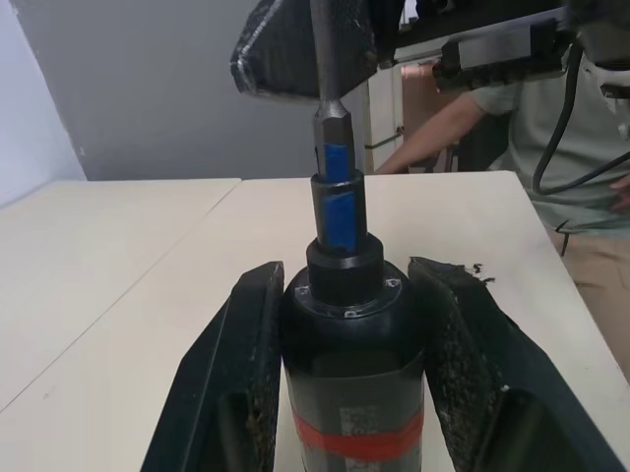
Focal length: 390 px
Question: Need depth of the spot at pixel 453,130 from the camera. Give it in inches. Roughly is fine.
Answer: 35 in

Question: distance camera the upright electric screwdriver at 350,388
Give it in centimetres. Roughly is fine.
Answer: 8 cm

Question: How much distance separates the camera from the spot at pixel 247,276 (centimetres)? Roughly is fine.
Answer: 8 cm

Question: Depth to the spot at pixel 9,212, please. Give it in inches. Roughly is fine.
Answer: 24 in

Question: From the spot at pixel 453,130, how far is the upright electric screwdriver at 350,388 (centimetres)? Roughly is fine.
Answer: 90 cm

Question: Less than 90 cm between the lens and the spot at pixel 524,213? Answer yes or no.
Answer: yes

